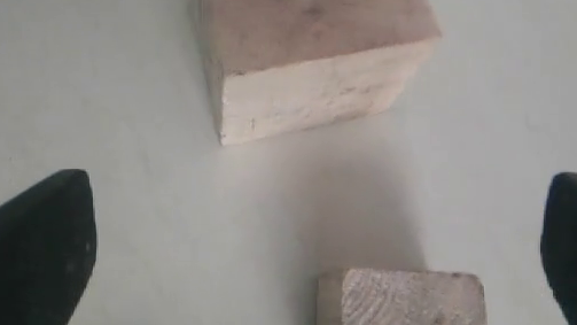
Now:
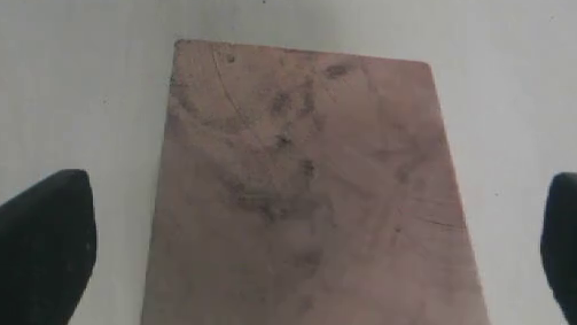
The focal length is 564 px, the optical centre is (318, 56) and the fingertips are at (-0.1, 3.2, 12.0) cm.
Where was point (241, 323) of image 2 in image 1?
[280, 52]
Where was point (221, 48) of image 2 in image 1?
out of view
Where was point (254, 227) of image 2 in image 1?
out of view
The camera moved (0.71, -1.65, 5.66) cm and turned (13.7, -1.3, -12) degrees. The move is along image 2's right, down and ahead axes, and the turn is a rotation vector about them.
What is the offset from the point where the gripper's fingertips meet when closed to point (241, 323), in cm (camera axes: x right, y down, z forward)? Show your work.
Same point in image 1: (280, 52)
Lens distortion: small
Corrected for the turn = (280, 52) rotated by (-13.7, 1.3, 12) degrees = (279, 181)
Parallax in y = 181 - 323 = -142 px
Pixels from centre = 181 - 56 = 125 px
Depth = (focal length * move down - pixels from centre * move ahead) / parallax = (564 * (-1.65) - 125 * 5.66) / (-142) = (-930.6 - 707.5) / (-142) = -1638.1 / (-142) = 11.5 cm
Right of the camera = (x - centre x) * depth / focal length = (241 - 318) * 11.5 / 564 = -1.6 cm
Down from the camera = (y - centre y) * depth / focal length = (323 - 56) * 11.5 / 564 = 5.4 cm
From the fingertips = (right, down, depth) - fingertips = (-1.6, 5.4, 11.5) - (-0.1, 3.2, 12.0) = (-1.5, 2.2, -0.5) cm
Is that point where the fingertips would close? no
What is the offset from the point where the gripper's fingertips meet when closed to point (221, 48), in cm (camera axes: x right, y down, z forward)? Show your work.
Same point in image 1: out of view, so can't triangulate
Estimated depth ~ 15.7 cm
Right of the camera = (x - centre x) * depth / focal length = (221 - 318) * 15.7 / 564 = -2.7 cm
Down from the camera = (y - centre y) * depth / focal length = (48 - 56) * 15.7 / 564 = -0.2 cm
From the fingertips = (right, down, depth) - fingertips = (-2.7, -0.2, 15.7) - (-0.1, 3.2, 12.0) = (-2.6, -3.4, 3.7) cm
Is that point where the fingertips would close? no
